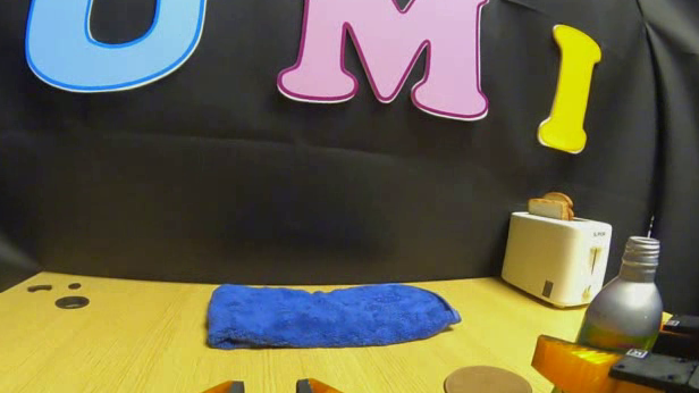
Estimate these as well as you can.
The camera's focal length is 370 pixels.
### Is the separation between the surface at (33, 315) and the camera under 20 cm?
no

### the depth at the surface at (120, 174)?
44.8 cm

### depth of the surface at (432, 5)
52.5 cm

